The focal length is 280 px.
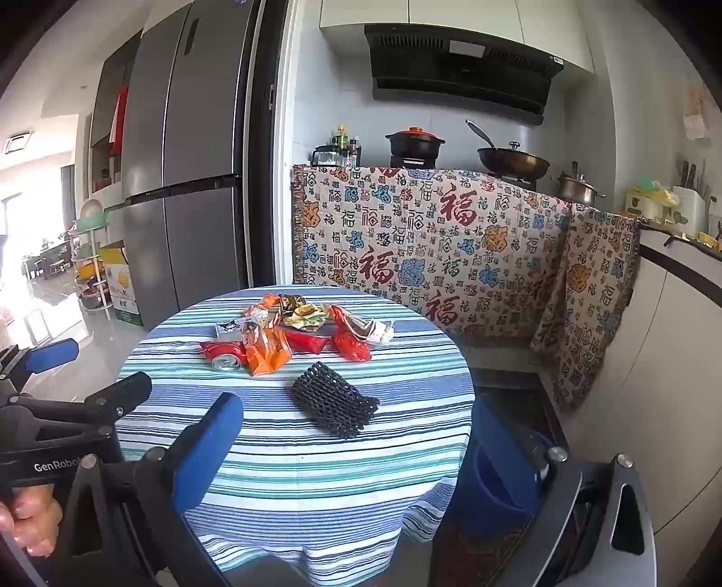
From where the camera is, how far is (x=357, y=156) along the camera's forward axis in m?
1.226

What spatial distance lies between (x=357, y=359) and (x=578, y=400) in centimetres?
74.3

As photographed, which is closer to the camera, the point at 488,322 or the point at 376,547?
the point at 376,547

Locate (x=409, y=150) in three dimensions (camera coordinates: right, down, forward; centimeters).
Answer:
(21.5, -65.3, 97.2)

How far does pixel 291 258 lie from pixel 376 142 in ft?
2.710

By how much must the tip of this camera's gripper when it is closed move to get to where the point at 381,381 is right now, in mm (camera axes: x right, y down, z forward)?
(38, 77, 306)

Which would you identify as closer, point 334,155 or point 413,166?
point 334,155

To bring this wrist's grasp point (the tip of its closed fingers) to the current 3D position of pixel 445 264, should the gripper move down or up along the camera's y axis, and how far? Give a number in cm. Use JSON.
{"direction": "up", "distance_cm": 19.1}

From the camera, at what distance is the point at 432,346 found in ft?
1.776

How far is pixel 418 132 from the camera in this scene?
948 millimetres

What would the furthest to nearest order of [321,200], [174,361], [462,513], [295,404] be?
[321,200]
[462,513]
[174,361]
[295,404]

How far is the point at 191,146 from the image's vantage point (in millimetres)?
806

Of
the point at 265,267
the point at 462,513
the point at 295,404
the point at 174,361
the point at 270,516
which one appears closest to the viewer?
the point at 270,516

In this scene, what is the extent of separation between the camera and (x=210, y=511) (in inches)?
8.19

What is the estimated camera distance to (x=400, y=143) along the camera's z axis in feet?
3.184

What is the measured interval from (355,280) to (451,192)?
44.2 centimetres

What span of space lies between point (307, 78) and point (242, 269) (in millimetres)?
800

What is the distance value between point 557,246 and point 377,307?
2.236ft

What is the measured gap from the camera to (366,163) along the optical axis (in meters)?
1.310

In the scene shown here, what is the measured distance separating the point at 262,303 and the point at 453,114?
1.375 meters

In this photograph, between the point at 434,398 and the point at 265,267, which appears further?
the point at 265,267

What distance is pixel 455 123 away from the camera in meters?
1.150

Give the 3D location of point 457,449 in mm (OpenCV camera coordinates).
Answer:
(131, 180, 313)

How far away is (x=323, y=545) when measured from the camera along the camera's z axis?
202 millimetres

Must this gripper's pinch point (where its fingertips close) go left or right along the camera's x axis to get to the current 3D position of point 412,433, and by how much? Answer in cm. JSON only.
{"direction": "right", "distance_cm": 7.3}

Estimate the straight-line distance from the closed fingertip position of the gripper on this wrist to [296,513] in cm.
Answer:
20.9

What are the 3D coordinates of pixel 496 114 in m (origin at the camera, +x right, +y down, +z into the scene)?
(0.744, -1.047, 1.059)
